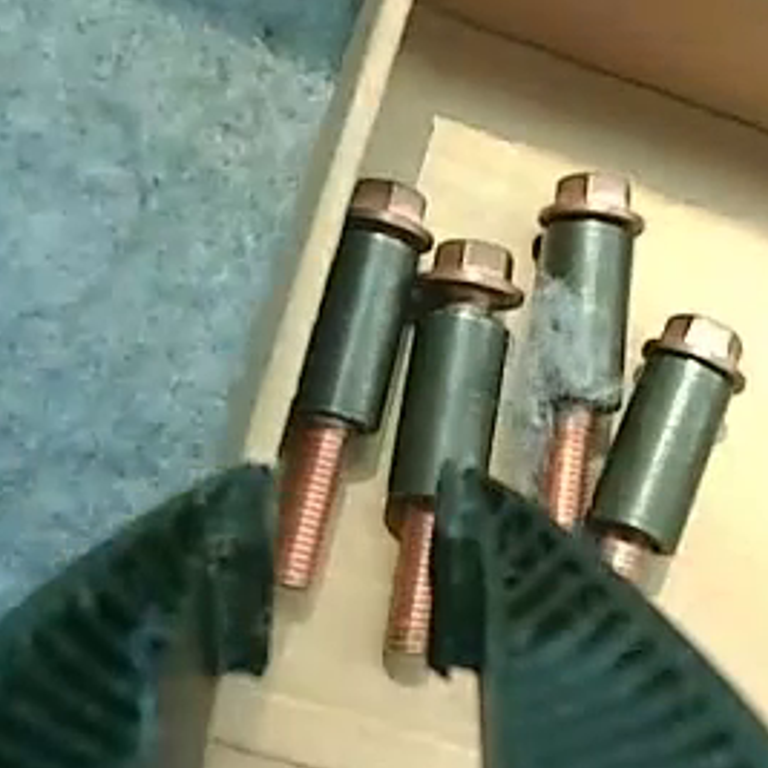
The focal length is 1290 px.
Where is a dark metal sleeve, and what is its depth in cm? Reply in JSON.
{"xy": [346, 378], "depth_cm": 22.9}
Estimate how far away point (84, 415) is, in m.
0.23
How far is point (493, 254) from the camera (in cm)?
24.1
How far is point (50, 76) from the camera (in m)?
0.25
